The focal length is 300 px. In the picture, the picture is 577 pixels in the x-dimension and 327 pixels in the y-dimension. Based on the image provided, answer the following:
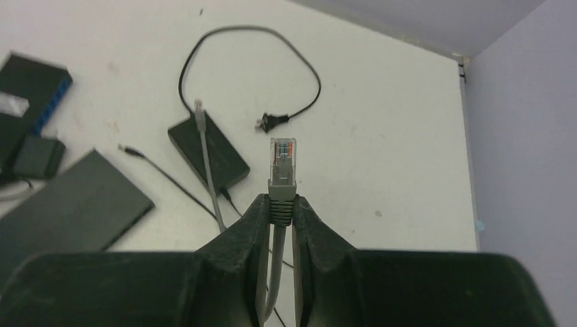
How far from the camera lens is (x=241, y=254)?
7.4cm

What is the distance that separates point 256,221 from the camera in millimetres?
102

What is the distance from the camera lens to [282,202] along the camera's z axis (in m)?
0.138

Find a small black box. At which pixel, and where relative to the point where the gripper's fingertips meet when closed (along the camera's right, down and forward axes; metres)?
(221, 151), offset (-0.082, -0.033, 0.238)

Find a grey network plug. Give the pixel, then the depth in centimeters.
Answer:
(284, 164), 13.6 centimeters

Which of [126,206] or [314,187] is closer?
[126,206]

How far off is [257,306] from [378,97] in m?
0.527

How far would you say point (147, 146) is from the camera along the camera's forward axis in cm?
40.2

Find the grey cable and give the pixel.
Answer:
(207, 171)

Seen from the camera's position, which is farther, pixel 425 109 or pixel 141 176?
pixel 425 109

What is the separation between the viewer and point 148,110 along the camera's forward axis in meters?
0.422

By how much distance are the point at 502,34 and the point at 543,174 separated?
31.7cm

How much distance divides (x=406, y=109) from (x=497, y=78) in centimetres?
20.6

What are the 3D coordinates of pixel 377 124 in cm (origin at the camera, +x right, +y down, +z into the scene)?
(16.2, -6.8, 52.0)

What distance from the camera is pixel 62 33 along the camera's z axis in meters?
0.430

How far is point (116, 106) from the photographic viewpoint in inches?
16.19

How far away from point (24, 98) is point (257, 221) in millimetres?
418

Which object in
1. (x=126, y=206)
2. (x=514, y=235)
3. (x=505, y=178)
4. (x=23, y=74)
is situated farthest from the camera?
(x=505, y=178)

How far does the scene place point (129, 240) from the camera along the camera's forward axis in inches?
13.98

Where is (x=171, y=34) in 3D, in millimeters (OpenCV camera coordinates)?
(-187, -210, 479)
